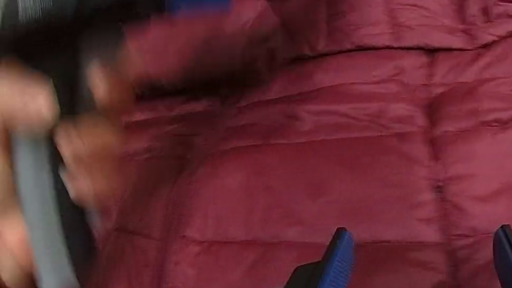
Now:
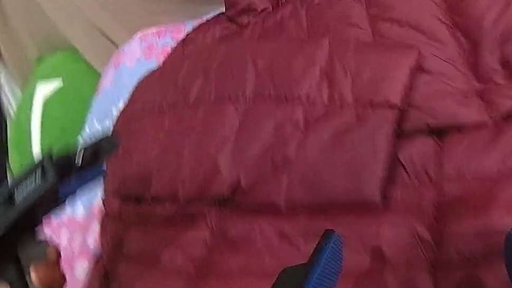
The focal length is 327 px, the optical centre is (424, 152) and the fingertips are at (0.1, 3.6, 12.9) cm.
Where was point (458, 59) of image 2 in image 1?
[449, 5]
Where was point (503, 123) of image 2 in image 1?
[482, 49]
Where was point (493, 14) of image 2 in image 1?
out of view
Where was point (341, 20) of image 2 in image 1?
out of view
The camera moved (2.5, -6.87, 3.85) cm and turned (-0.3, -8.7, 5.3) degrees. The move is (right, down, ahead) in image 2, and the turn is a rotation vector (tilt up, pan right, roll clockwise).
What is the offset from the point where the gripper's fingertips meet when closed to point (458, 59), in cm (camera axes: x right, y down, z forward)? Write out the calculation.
Same point in image 1: (449, 5)
Lens distortion: too large to triangulate
Depth ≈ 22.0 cm
Right of the camera ≈ 2.4 cm
Down from the camera ≈ -6.4 cm
Offset = (right, down, depth) - fingertips = (2.4, -6.4, 22.0) - (0.1, 3.6, 12.9) = (2.3, -10.0, 9.1) cm
Would the fingertips close on that exact spot? no
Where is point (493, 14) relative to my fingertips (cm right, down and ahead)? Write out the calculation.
Same point in image 1: out of view, so can't triangulate
Depth ≈ 22.2 cm
Right of the camera ≈ 5.1 cm
Down from the camera ≈ -10.2 cm
Offset = (right, down, depth) - fingertips = (5.1, -10.2, 22.2) - (0.1, 3.6, 12.9) = (5.0, -13.8, 9.3) cm
Would the fingertips close on that exact spot? no
